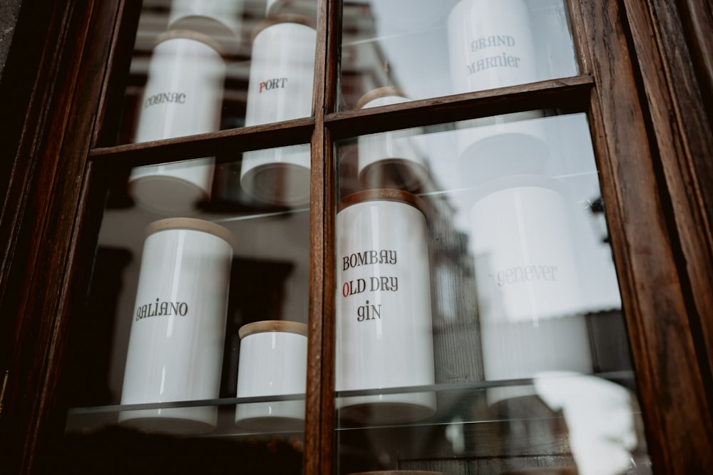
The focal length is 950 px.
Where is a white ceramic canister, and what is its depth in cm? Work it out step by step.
Pixel: (384, 307)
Opposite edges: (380, 189), (386, 422)
Apparent size = √((386 − 380)² + (422 − 189)²) = 233 px
Physical size ≈ 25.0 cm
Depth = focal length × physical size / apparent size = 950 × 25.0 / 233 = 101.9 cm
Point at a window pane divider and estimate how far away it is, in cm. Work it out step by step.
Pixel: (463, 107)
Opposite edges: (326, 124), (592, 87)
Apparent size = √((592 − 326)² + (124 − 87)²) = 269 px
Physical size ≈ 29.2 cm
Depth = focal length × physical size / apparent size = 950 × 29.2 / 269 = 103.1 cm
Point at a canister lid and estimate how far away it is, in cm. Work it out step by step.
Pixel: (192, 226)
Opposite edges: (147, 226), (234, 235)
Apparent size = √((234 − 147)² + (235 − 226)²) = 87 px
Physical size ≈ 10.5 cm
Depth = focal length × physical size / apparent size = 950 × 10.5 / 87 = 114.7 cm
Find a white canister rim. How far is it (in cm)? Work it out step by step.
Pixel: (518, 184)
Opposite edges: (473, 189), (563, 184)
Apparent size = √((563 − 473)² + (189 − 184)²) = 90 px
Physical size ≈ 9.9 cm
Depth = focal length × physical size / apparent size = 950 × 9.9 / 90 = 104.5 cm
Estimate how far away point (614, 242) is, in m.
0.931
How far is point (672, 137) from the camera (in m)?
0.932
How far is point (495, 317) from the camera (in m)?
1.013
